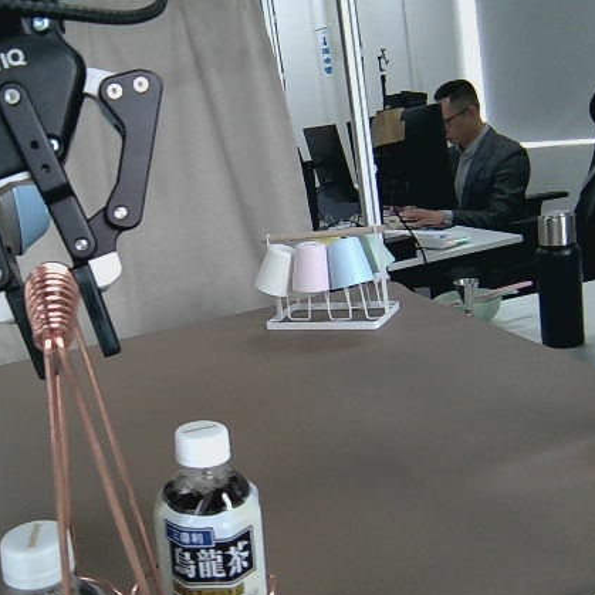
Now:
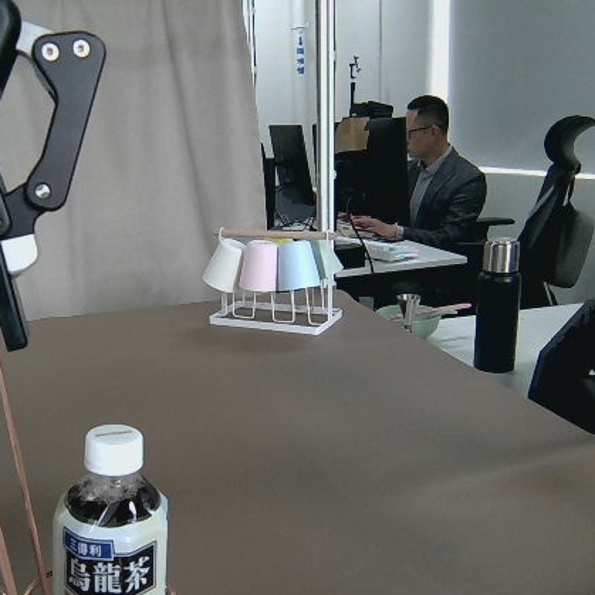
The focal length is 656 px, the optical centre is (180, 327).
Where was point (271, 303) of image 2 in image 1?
[327, 302]
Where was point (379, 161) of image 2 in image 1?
[419, 150]
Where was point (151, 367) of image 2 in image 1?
[215, 376]
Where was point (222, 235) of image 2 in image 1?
[269, 241]
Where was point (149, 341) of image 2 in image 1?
[211, 352]
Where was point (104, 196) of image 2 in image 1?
[149, 218]
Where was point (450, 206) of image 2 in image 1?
[494, 184]
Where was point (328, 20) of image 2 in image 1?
[352, 19]
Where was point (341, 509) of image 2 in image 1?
[422, 493]
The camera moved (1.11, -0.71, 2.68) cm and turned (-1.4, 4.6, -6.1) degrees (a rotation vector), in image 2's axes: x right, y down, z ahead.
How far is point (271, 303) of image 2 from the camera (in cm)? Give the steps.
In image 1: (327, 302)
Lens distortion: small
Without the rotation = (327, 302) rotated by (1.4, -4.6, 6.1) degrees = (275, 299)
Shift in x = 275 - 271 = 4 px, too small to triangulate
Depth by eye ~ 133.7 cm
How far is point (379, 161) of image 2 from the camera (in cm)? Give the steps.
In image 1: (419, 150)
Lens distortion: small
Without the rotation = (419, 150) rotated by (1.4, -4.6, 6.1) degrees = (380, 161)
Shift in x = 380 - 379 = 1 px, too small to triangulate
Depth by eye ~ 216.6 cm
